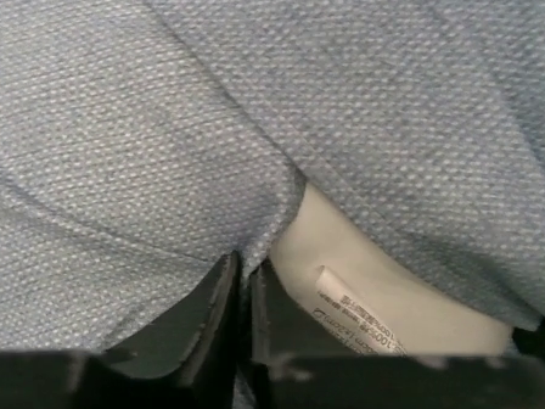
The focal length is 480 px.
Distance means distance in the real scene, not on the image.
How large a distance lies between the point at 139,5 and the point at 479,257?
12.5cm

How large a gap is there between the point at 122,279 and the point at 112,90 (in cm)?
5.7

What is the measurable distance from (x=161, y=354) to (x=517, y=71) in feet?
0.41

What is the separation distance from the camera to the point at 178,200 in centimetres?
14.0

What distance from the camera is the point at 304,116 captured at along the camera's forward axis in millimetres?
134

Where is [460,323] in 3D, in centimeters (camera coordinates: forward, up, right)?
(15.9, -3.9, 6.2)

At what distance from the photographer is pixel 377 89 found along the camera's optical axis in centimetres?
13.2

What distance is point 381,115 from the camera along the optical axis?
133 mm

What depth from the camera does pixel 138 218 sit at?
13.9 centimetres

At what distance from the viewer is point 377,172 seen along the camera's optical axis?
0.444ft

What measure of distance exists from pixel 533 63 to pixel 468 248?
5.7 centimetres

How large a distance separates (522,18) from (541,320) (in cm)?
10.0

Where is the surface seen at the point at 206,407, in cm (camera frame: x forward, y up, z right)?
(6.6, -2.8, -0.9)

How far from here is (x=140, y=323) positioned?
0.15 meters

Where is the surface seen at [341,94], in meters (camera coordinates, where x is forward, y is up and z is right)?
(0.133, 0.030, 0.019)

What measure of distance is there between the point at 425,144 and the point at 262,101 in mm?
47

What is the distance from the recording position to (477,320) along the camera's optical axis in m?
0.16

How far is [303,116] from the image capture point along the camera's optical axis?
0.13 metres
